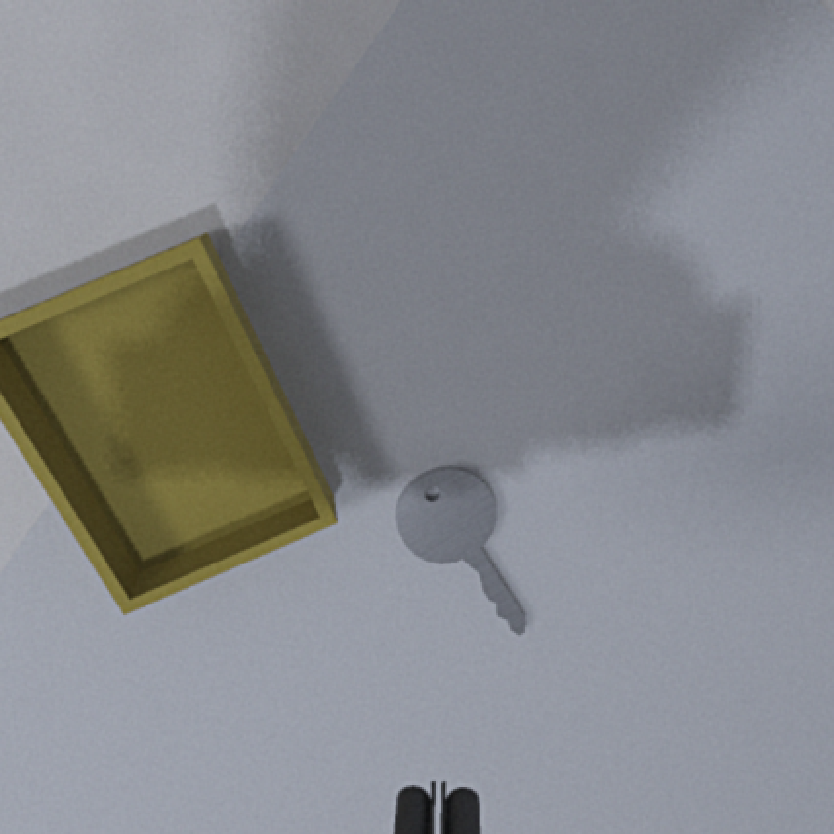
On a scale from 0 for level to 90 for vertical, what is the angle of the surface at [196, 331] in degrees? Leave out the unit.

0

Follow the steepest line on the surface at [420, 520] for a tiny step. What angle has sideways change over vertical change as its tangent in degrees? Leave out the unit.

90

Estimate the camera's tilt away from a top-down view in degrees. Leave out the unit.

18

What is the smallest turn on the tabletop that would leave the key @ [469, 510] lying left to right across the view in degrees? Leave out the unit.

51

